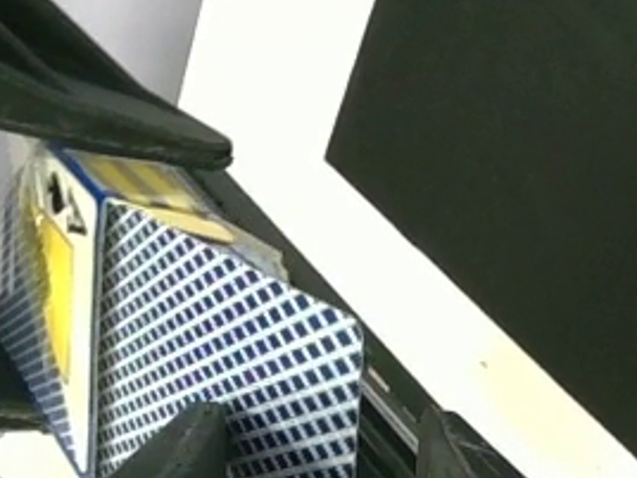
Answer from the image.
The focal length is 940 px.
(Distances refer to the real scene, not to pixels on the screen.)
distance between the point at [533, 89] and the point at [274, 219] - 21.2 centimetres
the point at [300, 272] z distance from camera - 54.8 centimetres
depth to the point at [360, 241] - 50.3 centimetres
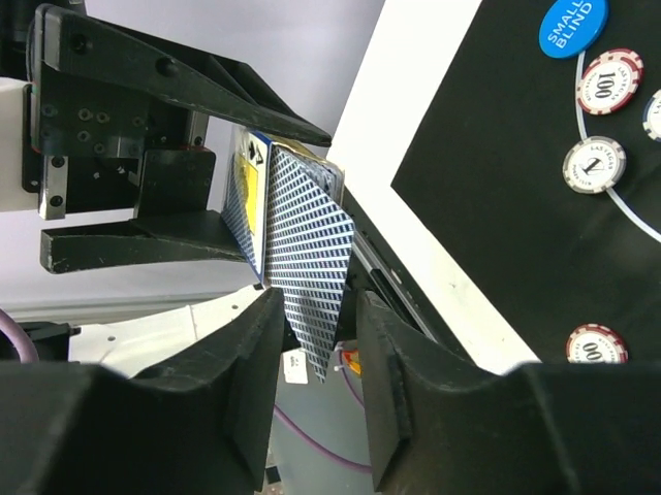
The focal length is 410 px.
distance between the point at [240, 87] and the point at [314, 393] - 56.3 centimetres
the point at [287, 92] z distance from camera - 60.6 centimetres
depth to the point at [317, 342] - 13.9 centimetres
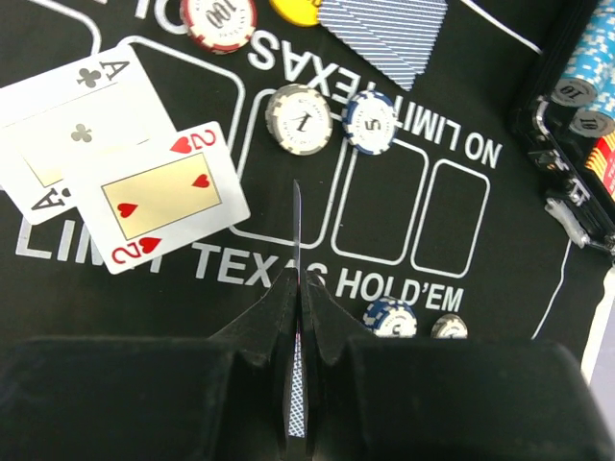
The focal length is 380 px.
distance between the point at [354, 118] and the point at [233, 162] - 8.3 centimetres
the point at [393, 73] z distance from camera - 27.0 centimetres
depth to the point at [148, 274] - 21.9 centimetres
